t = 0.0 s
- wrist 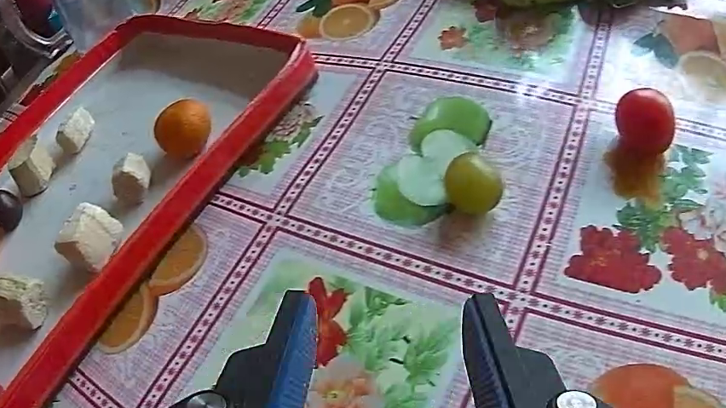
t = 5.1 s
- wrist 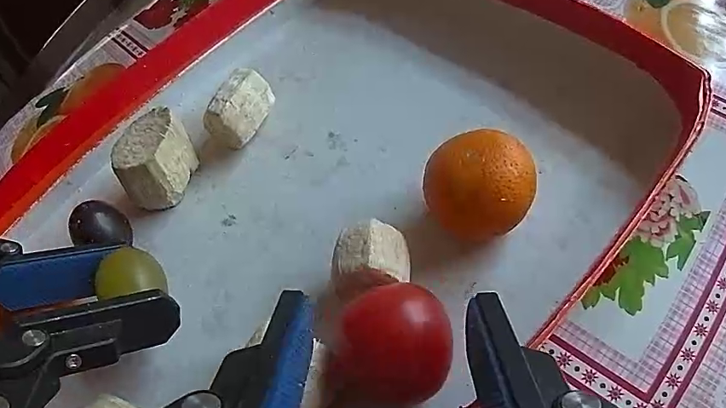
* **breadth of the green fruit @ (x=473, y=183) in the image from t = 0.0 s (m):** 0.027
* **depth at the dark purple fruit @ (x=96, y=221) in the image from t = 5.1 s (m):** 0.178
